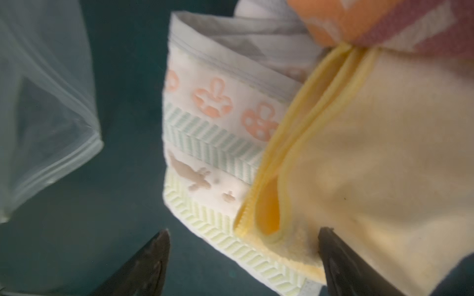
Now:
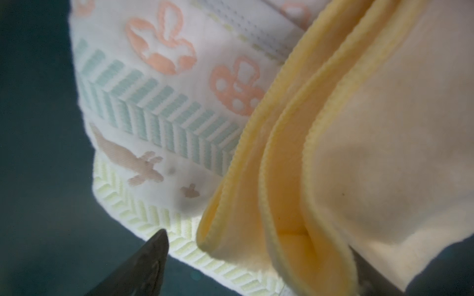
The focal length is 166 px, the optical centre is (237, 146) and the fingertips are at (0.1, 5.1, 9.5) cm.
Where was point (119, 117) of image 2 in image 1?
[186, 145]
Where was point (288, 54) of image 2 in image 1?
[291, 100]
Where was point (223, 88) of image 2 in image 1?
[250, 123]
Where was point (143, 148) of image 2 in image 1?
[199, 165]
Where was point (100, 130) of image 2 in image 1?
[174, 154]
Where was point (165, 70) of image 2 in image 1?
[213, 115]
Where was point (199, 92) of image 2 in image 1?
[234, 127]
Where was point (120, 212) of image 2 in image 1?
[181, 211]
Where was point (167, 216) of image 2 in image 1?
[212, 214]
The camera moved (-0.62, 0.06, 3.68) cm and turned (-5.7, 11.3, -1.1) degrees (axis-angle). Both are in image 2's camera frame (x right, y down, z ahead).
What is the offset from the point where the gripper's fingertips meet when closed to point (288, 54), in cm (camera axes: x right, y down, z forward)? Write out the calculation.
Same point in image 1: (291, 100)
Lens distortion: small
Without the rotation = (291, 100) rotated by (5.7, -11.3, 1.1) degrees = (259, 85)
Shift in y = 85 - 54 = 31 px
Pixels from centre = 85 - 146 = -61 px
Depth = (focal length · move down - pixels from centre · move ahead) / shift = (166 · 0.06 - (-61) · 3.68) / 31 = (9.96 - (-224.48)) / 31 = 234.44 / 31 = 7.6 cm
Right of the camera ≈ 2.3 cm
Down from the camera ≈ -3.9 cm
Offset = (right, down, depth) - fingertips = (2.3, -3.9, 7.6) - (0.1, 5.1, 9.5) = (2.2, -9.0, -1.9) cm
Would the fingertips close on that exact spot? no
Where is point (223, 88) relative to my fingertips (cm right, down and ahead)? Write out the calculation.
Same point in image 1: (250, 123)
Lens distortion: small
Without the rotation = (250, 123) rotated by (5.7, -11.3, 1.1) degrees = (218, 106)
Shift in y = 106 - 88 = 18 px
Pixels from centre = 106 - 146 = -40 px
Depth = (focal length · move down - pixels from centre · move ahead) / shift = (166 · 0.06 - (-40) · 3.68) / 18 = (9.96 - (-147.2)) / 18 = 157.16 / 18 = 8.7 cm
Right of the camera ≈ -0.7 cm
Down from the camera ≈ -2.8 cm
Offset = (right, down, depth) - fingertips = (-0.7, -2.8, 8.7) - (0.1, 5.1, 9.5) = (-0.8, -7.9, -0.8) cm
Would the fingertips close on that exact spot? no
